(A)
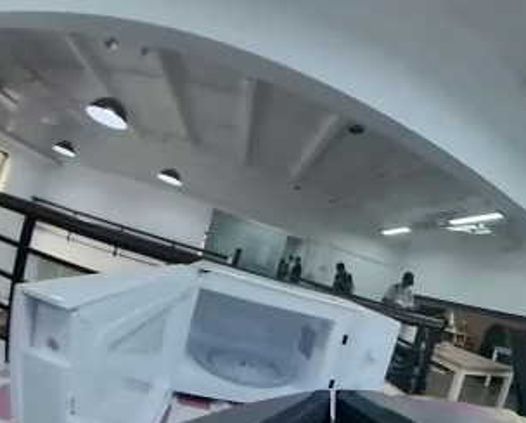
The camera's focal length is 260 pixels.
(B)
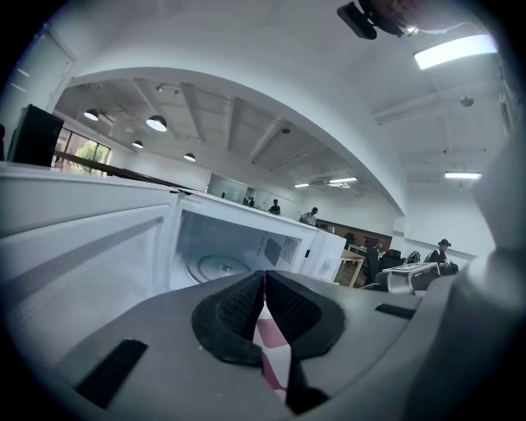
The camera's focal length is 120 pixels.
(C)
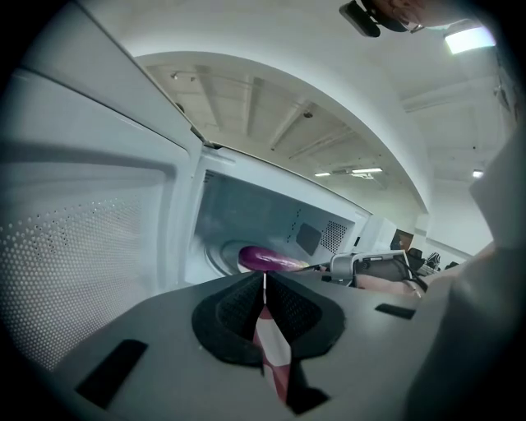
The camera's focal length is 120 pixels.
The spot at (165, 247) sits 0.1 metres from the camera.
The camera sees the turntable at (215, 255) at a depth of 0.3 metres.
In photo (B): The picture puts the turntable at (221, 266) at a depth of 0.4 metres.
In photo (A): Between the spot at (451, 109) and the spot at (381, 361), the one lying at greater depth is the spot at (451, 109).
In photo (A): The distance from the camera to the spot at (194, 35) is 1.5 metres.
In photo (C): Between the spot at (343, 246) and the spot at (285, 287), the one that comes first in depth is the spot at (285, 287).
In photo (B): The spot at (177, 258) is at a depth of 0.3 metres.
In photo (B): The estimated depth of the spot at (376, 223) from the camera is 3.5 metres.
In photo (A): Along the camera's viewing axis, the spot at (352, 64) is 1.6 metres out.
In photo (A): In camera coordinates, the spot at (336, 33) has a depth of 1.6 metres.
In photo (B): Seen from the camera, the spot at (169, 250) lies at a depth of 0.2 metres.
